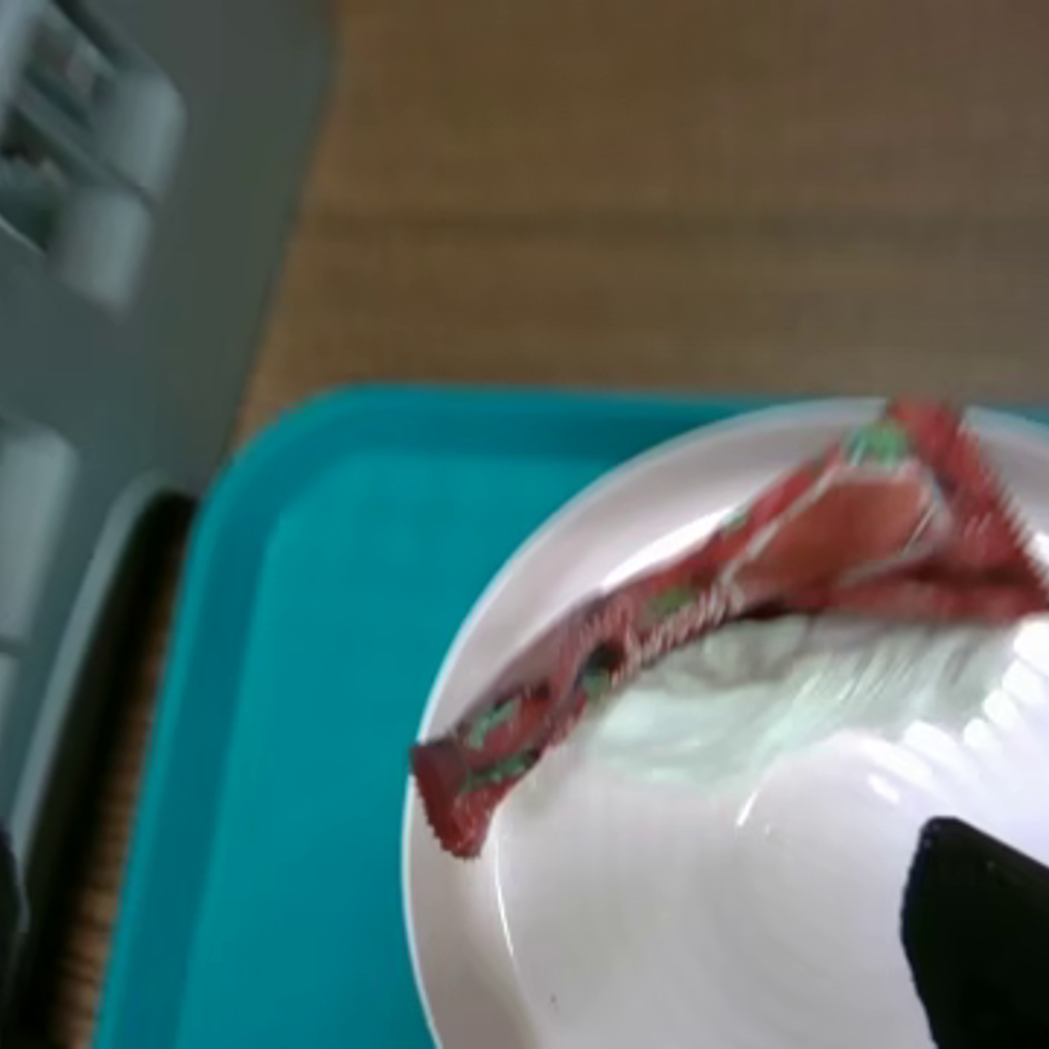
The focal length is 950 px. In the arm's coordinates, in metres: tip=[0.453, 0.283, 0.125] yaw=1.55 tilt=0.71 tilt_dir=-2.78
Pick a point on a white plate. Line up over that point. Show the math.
White plate: at (671, 913)
Going straight down, the gripper lands at: (632, 796)
Error right in the picture ~ 0.008 m
Error up in the picture ~ -0.025 m
Picture right, in the arm's axes = (cos(yaw), sin(yaw)) = (cos(1.55), sin(1.55)) = (0.021, 1.000)
Picture up, in the arm's axes = (-sin(yaw), cos(yaw)) = (-1.000, 0.021)
Move = error right * picture right + error up * picture up = 0.008 * (0.021, 1.000) + (-0.025) * (-1.000, 0.021) = (0.025, 0.007) m
Target = tip + move = (0.453, 0.283) + (0.025, 0.007) = (0.478, 0.290) m
Length of the move = sqrt(0.025**2 + 0.007**2) = 0.026 m
Lined up before the move (within 0.02 m)? 0.026 >= 0.02, so no
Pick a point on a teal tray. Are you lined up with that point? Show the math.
Teal tray: at (380, 505)
Going straight down, the gripper lands at: (632, 796)
Error right in the picture ~ -0.067 m
Error up in the picture ~ 0.074 m
Picture right, in the arm's axes = (cos(yaw), sin(yaw)) = (cos(1.55), sin(1.55)) = (0.021, 1.000)
Picture up, in the arm's axes = (-sin(yaw), cos(yaw)) = (-1.000, 0.021)
Move = error right * picture right + error up * picture up = -0.067 * (0.021, 1.000) + 0.074 * (-1.000, 0.021) = (-0.075, -0.065) m
Target = tip + move = (0.453, 0.283) + (-0.075, -0.065) = (0.378, 0.218) m
Length of the move = sqrt((-0.075)**2 + (-0.065)**2) = 0.099 m
Lined up (within 0.02 m)? 0.099 >= 0.02, so no
